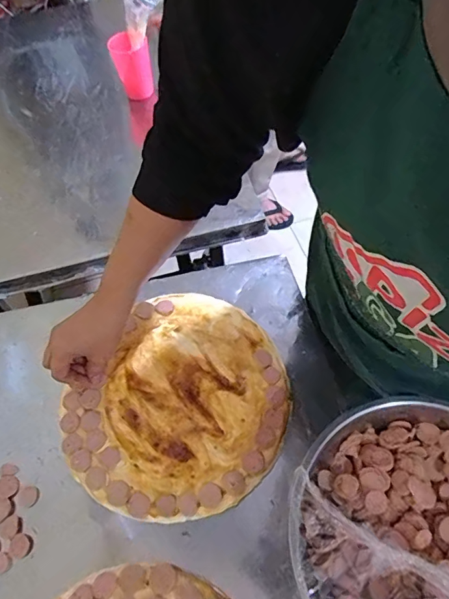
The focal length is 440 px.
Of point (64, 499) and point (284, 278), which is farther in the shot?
point (284, 278)

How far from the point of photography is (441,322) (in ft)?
0.754

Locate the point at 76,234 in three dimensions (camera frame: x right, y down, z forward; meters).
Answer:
(-0.249, -0.110, 0.741)

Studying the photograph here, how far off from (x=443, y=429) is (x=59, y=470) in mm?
444

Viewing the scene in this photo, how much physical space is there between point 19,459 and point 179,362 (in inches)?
8.98

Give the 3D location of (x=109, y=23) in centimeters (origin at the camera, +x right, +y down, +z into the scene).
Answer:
(-32.0, -76.9, 122.8)

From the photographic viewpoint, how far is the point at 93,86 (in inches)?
39.47

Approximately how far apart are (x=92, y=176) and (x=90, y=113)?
0.746ft

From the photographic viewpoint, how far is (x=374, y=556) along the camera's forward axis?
0.403 metres

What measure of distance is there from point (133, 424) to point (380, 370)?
0.294m

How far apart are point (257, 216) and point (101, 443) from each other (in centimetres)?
42.2

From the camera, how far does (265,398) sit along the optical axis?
21.30 inches

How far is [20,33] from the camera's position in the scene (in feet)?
3.942

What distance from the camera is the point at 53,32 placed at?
117.1 cm

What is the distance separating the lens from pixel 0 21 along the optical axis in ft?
3.962

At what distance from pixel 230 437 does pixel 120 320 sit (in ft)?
0.619

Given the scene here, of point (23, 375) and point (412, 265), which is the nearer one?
point (412, 265)

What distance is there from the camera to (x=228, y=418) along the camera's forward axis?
20.96 inches

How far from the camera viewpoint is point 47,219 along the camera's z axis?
75.6cm

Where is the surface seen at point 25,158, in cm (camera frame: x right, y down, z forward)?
(-39.2, -27.8, 86.9)

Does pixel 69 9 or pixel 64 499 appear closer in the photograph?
pixel 64 499

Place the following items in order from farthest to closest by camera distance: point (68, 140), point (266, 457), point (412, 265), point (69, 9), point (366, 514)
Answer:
point (69, 9) > point (68, 140) > point (266, 457) > point (366, 514) > point (412, 265)

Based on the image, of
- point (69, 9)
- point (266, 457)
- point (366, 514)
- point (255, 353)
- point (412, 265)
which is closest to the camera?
point (412, 265)
